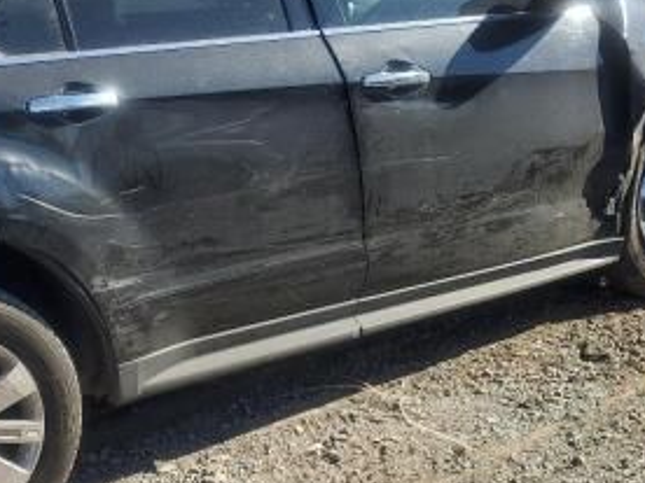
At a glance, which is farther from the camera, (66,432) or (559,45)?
(559,45)

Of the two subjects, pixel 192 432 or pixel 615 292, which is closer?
pixel 192 432

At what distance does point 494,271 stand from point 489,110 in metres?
0.54

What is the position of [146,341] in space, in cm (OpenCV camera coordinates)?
(-50, 29, 344)

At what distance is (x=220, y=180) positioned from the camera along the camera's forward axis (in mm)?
3469

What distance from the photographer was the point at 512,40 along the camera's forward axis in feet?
13.5

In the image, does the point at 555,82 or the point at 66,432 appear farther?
the point at 555,82

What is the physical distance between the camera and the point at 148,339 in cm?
344

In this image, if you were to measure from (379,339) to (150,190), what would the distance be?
62.2 inches

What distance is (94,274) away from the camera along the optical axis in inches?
129

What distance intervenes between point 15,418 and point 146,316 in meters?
0.47

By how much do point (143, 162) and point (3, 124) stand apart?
1.37 feet

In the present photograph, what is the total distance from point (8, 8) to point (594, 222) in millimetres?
2224

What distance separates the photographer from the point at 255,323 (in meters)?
3.63

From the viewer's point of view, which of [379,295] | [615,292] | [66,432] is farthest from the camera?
[615,292]

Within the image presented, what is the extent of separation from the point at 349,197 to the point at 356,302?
13.6 inches

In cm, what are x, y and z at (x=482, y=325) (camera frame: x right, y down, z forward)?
(60, 32, 473)

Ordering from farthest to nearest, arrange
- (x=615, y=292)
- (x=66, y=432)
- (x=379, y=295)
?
(x=615, y=292), (x=379, y=295), (x=66, y=432)

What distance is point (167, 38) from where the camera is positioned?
3.45m

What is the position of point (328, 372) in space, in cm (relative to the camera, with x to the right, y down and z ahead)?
(2, 47, 441)

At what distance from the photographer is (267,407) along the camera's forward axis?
4159 mm

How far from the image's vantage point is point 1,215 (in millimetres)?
3082

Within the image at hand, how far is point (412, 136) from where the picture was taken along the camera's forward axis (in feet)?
12.5
